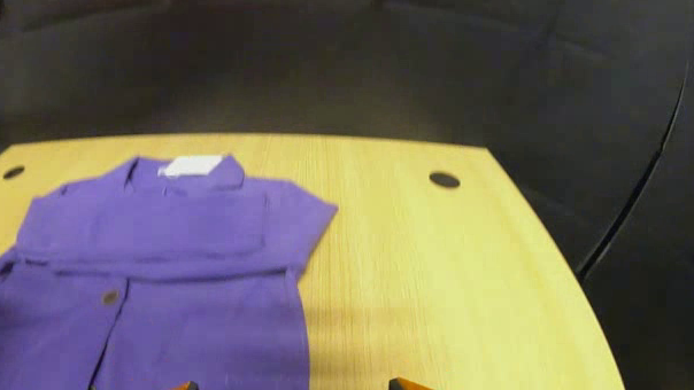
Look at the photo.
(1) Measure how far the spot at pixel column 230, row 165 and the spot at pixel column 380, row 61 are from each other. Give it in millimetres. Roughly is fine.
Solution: Approx. 311 millimeters.
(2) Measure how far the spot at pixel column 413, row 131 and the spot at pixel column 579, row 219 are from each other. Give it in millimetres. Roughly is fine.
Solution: Approx. 453 millimeters.
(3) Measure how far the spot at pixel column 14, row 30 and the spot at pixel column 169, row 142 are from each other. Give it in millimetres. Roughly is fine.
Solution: Approx. 423 millimeters.
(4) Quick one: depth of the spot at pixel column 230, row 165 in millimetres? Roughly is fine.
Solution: Approx. 552 millimeters.
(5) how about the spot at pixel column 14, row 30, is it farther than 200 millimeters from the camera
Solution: Yes.
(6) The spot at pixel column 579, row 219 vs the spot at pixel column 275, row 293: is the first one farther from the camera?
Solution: Yes.
